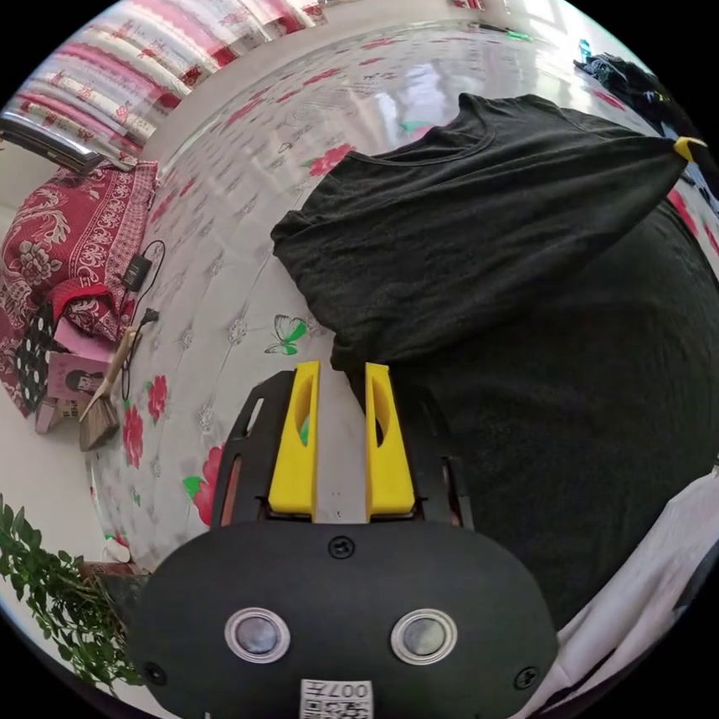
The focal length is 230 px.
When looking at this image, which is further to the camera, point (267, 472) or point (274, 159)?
point (274, 159)

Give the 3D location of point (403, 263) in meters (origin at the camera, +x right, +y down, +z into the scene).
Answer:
(0.040, -0.088, 0.203)

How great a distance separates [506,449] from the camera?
149 mm

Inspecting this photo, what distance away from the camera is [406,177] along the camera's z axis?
22.2 cm

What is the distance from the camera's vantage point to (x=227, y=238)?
32.0 centimetres

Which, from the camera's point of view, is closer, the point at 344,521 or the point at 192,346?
the point at 344,521

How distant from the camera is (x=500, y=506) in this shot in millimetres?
140

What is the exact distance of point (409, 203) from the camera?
204 millimetres

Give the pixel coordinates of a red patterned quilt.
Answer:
(68, 232)

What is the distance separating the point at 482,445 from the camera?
15.5 centimetres

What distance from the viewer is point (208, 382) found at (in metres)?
0.262

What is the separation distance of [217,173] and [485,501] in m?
0.816

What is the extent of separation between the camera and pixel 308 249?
0.793ft

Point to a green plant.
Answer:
(43, 575)

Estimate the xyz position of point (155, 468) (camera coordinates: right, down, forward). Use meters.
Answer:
(-0.353, 0.188, 0.282)

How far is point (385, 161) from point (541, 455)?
352 mm

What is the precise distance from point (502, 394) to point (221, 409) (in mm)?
288

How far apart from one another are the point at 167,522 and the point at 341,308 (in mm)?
452
